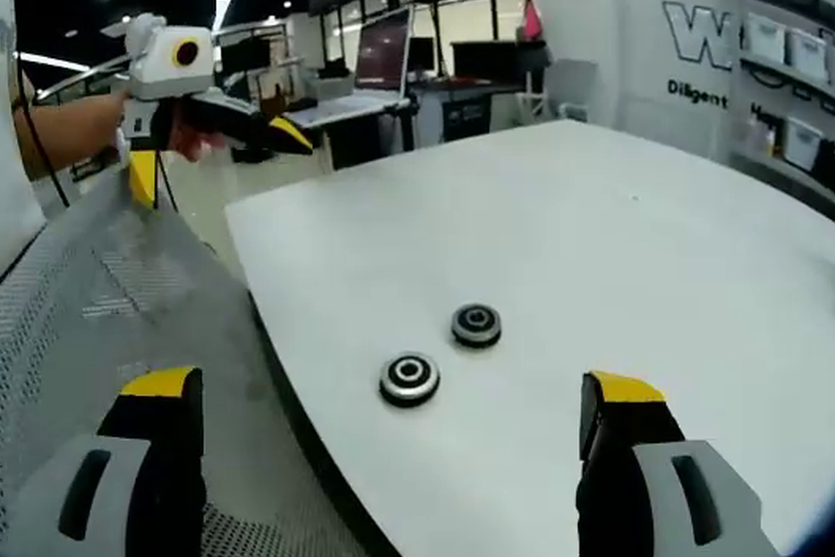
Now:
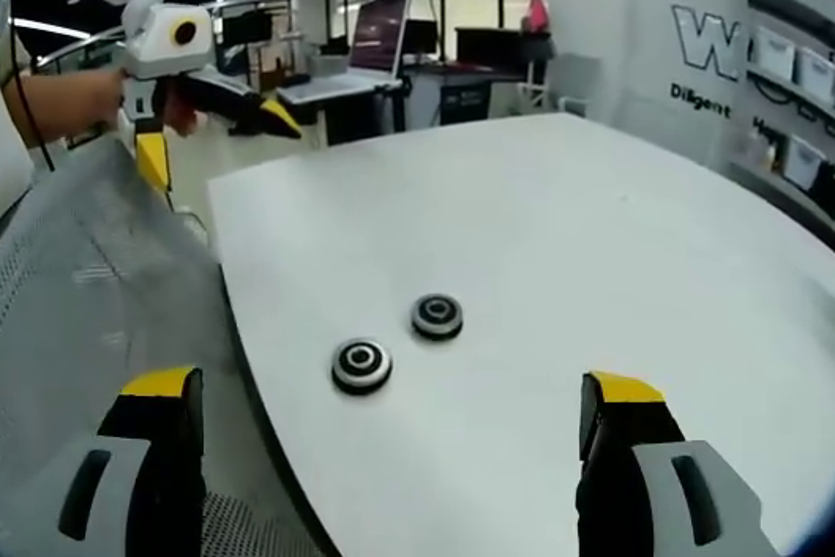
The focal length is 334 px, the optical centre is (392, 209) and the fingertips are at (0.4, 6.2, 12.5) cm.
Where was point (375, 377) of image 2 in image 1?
[424, 389]
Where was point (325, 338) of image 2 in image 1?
[370, 355]
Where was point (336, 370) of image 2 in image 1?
[386, 384]
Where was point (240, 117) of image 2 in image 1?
[248, 139]
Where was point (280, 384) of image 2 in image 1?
[329, 402]
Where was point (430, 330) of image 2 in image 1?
[471, 339]
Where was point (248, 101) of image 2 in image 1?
[256, 120]
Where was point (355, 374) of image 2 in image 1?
[405, 387]
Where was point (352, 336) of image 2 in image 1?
[399, 351]
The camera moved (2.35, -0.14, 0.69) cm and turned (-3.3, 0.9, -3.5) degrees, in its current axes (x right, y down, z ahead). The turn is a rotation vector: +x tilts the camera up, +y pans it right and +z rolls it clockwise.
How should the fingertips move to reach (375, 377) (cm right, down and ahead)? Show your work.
In image 1: (424, 389)
Lens distortion: too large to triangulate
Depth ≈ 20.8 cm
Right of the camera ≈ -1.2 cm
Down from the camera ≈ 11.5 cm
Offset = (right, down, depth) - fingertips = (-1.2, 11.5, 20.8) - (0.4, 6.2, 12.5) = (-1.6, 5.3, 8.3) cm
Would the fingertips close on that exact spot? no
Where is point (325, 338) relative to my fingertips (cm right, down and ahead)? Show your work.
In image 1: (370, 355)
Lens distortion: small
With the camera's turn undone = (370, 355) rotated by (3.3, -0.9, 3.5) degrees = (357, 331)
Shift in x = 357 - 325 = 32 px
Pixels from centre = 357 - 392 = -35 px
Depth = (focal length · move right - pixels from centre · move ahead) / shift = (334 · 2.35 - (-35) · 0.69) / 32 = (784.9 - (-24.15)) / 32 = 809.05 / 32 = 25.3 cm
Right of the camera ≈ -5.4 cm
Down from the camera ≈ 10.5 cm
Offset = (right, down, depth) - fingertips = (-5.4, 10.5, 25.3) - (0.4, 6.2, 12.5) = (-5.8, 4.3, 12.8) cm
Would the fingertips close on that exact spot? no
